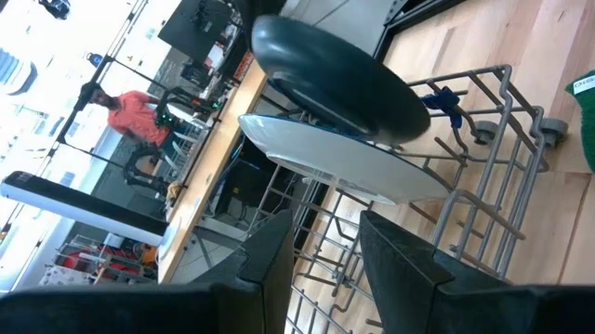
Input: How much farther off is point (231, 146) than point (577, 67)? Answer in cm. Roughly is fine. Write numbers in words.
Output: One hundred fifty-three centimetres.
Input: How far is point (545, 83) from where the picture was taken? Answer in cm. Roughly is fine. Write numbers in words.
Output: Thirty centimetres.
Input: point (142, 218) or point (268, 180) nearer to camera
Output: Point (142, 218).
Input: If I'm looking through this camera, how far away is point (429, 203)? Answer in cm. Roughly is fine. Write numbers in words.
Output: Thirty-four centimetres.
Input: I'd like to know the distance between point (231, 146) and point (429, 203). Answer in cm. Roughly is fine. Write numbers in words.
Output: One hundred fifty-eight centimetres.
Input: distance camera point (387, 176)
Answer in cm. Roughly is fine. Write numbers in words.
Output: Twenty-two centimetres.
